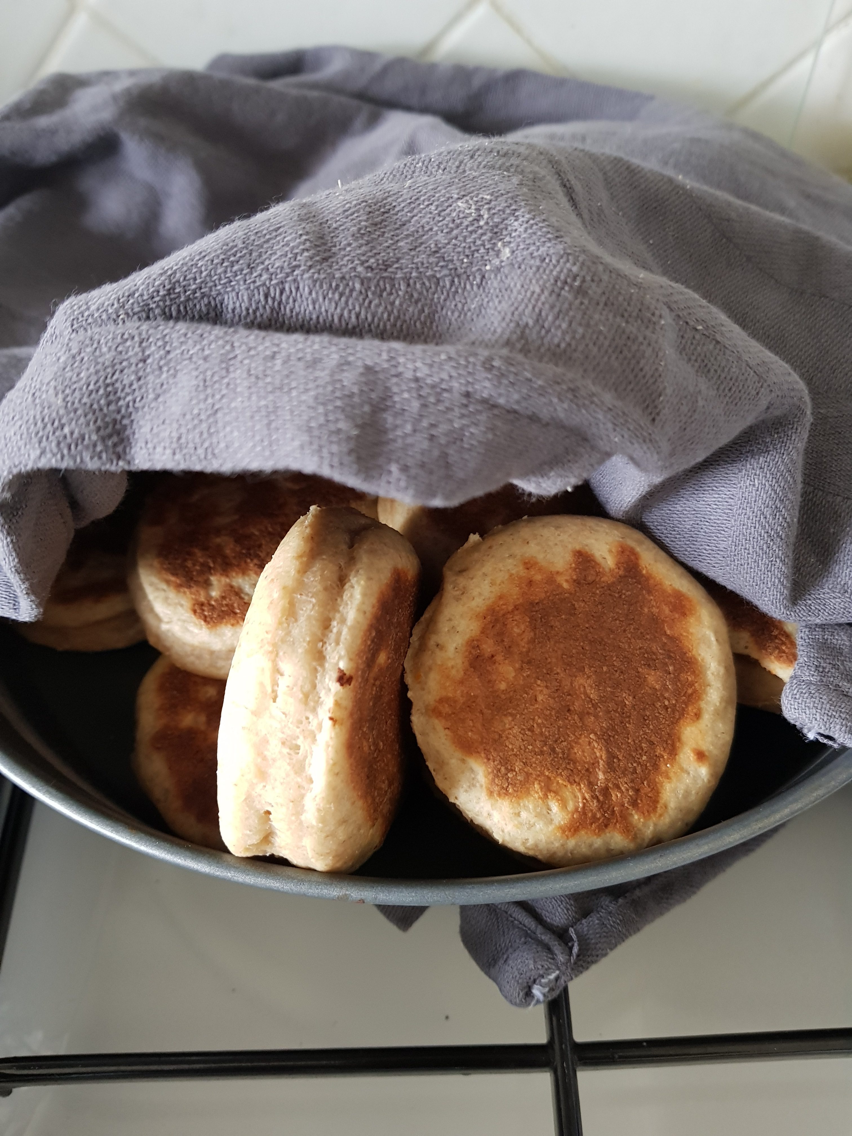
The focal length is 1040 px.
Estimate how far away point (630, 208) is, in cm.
27.5
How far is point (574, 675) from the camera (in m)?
0.274
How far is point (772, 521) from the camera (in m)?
0.264
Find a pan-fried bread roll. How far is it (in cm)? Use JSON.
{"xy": [321, 695], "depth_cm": 23.9}
